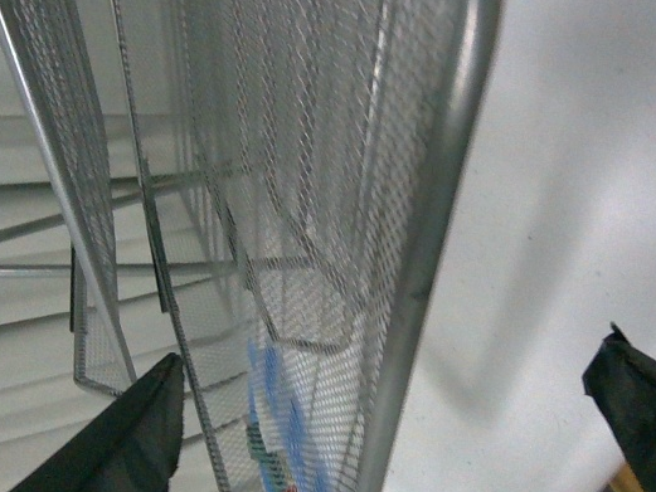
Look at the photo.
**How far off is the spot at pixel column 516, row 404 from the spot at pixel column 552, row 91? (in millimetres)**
129 millimetres

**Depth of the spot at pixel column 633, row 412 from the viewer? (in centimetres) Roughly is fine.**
9 centimetres

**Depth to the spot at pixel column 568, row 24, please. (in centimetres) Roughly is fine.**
16 centimetres

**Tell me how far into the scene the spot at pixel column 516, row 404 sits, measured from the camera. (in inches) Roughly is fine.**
8 inches

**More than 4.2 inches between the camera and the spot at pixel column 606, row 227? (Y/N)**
Y

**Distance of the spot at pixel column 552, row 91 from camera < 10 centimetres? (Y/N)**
N

